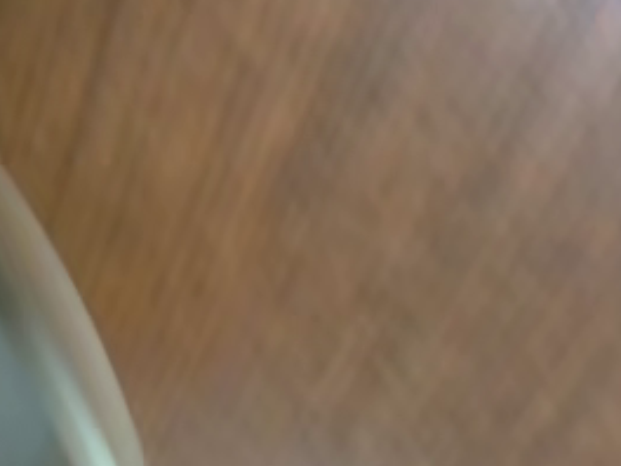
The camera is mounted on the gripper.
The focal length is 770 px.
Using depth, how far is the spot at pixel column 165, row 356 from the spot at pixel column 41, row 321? 1.8 centimeters
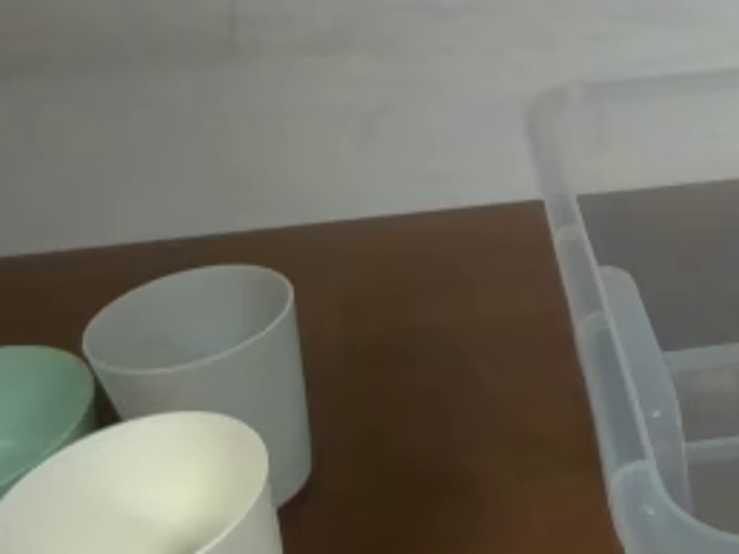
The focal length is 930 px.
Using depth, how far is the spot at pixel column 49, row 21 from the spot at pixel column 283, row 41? 13.4 centimeters
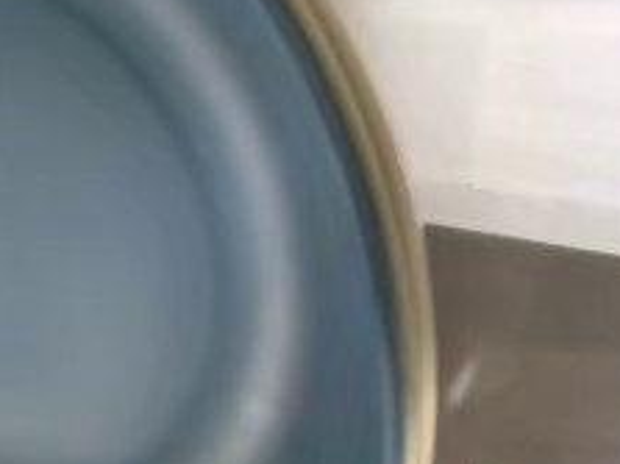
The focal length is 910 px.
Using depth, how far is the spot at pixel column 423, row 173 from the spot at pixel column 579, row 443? 5.9 centimeters
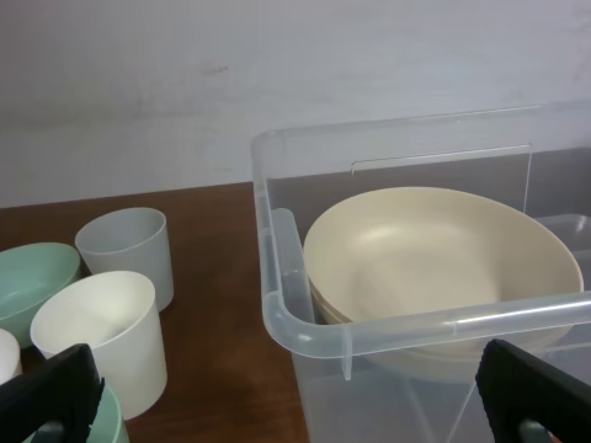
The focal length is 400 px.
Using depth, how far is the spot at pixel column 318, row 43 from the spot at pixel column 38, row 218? 46.0 centimeters
